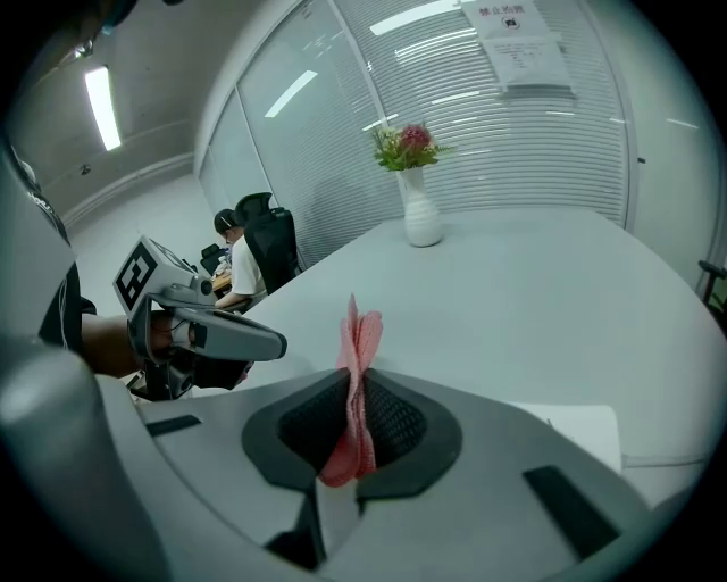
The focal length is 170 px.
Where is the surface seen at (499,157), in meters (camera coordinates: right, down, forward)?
(0.578, -0.529, 0.491)

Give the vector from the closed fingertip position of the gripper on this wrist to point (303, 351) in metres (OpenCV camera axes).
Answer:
(-0.075, 0.045, 0.130)

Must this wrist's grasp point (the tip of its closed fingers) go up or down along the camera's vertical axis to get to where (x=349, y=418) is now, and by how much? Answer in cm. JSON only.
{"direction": "down", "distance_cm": 3.4}

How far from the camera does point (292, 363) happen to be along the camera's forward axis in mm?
223

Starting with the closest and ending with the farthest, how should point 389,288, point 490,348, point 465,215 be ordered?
point 490,348 → point 389,288 → point 465,215

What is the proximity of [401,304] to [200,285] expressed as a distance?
0.270 m

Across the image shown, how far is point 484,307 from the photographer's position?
7.89 inches

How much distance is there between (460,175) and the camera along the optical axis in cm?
61.6

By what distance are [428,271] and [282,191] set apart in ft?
4.862

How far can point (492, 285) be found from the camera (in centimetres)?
22.9

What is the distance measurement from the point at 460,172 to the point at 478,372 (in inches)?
32.16

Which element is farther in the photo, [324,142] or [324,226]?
[324,226]

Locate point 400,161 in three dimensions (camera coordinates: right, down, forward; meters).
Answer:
(0.096, -0.290, 0.347)

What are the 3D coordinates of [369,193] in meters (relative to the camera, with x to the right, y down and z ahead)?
(0.060, -0.534, 0.931)

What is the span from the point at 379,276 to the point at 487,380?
27.8 cm

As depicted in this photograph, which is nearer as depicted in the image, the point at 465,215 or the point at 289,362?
the point at 289,362

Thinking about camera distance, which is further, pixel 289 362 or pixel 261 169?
pixel 261 169

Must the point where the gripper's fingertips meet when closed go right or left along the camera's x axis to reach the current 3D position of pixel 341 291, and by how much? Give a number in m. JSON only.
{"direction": "left", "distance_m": 0.032}

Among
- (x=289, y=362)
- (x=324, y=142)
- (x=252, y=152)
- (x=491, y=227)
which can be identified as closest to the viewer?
(x=289, y=362)

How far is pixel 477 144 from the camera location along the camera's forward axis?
510 millimetres

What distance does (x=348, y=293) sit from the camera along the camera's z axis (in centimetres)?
34.9

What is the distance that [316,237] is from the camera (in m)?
1.381

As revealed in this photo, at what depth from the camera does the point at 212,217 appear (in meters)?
2.599

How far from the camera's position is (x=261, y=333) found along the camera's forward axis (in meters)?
0.135

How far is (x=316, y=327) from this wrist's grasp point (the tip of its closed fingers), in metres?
0.186

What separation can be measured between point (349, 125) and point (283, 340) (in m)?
1.106

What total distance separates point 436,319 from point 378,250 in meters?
0.353
